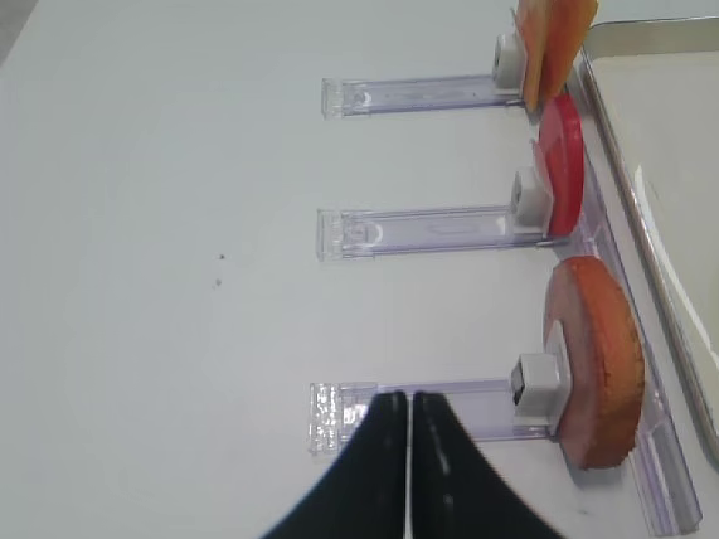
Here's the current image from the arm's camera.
range to the white tray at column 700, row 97 from gripper tips (centimeters):
44.2
